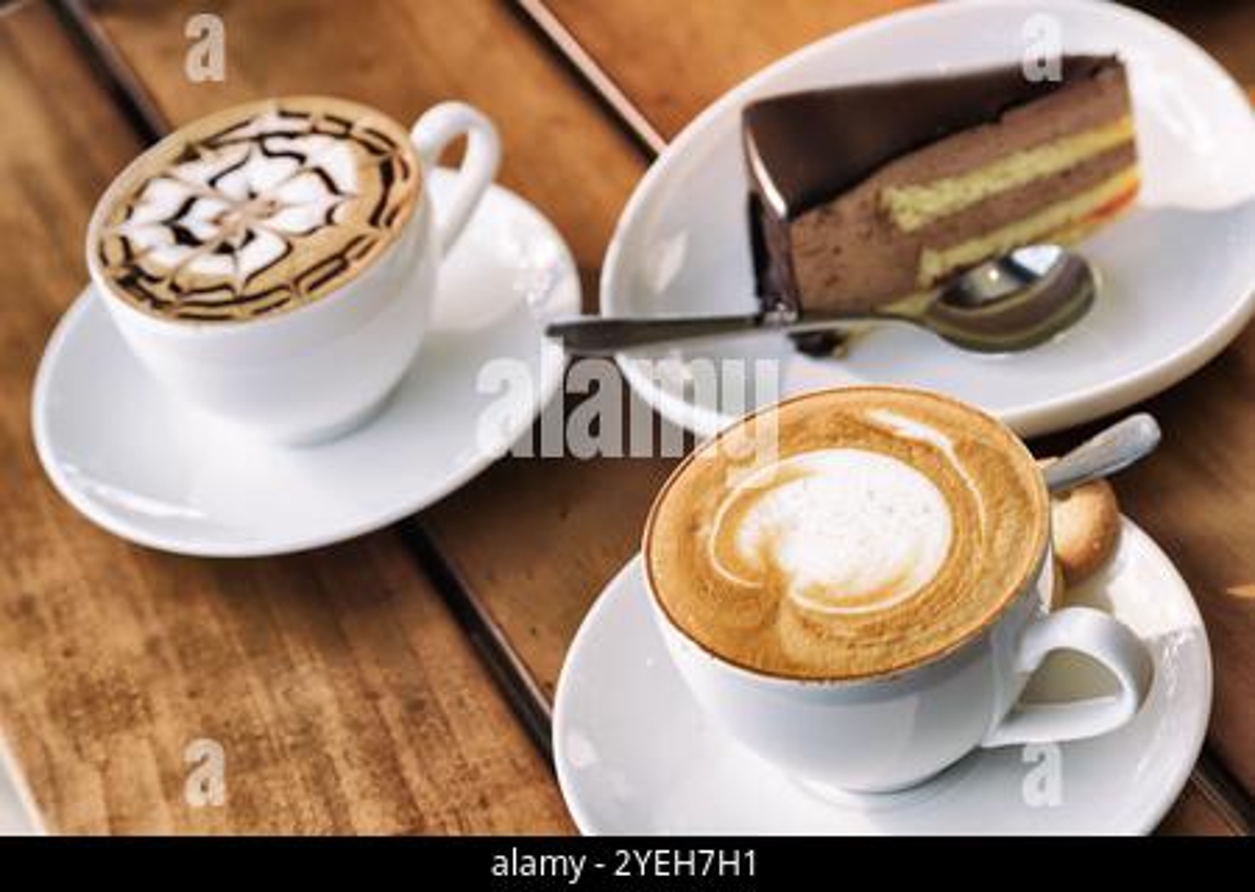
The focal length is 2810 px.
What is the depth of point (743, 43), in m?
0.883
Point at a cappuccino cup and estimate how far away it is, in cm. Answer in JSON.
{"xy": [871, 589], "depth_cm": 60.1}
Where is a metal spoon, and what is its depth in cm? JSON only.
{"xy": [946, 313], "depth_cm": 76.6}
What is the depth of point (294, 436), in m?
0.767
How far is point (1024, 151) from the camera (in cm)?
82.9
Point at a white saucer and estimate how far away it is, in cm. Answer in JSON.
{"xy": [737, 790], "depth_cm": 63.6}
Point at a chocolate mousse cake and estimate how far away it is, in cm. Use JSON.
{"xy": [930, 177], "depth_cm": 81.8}
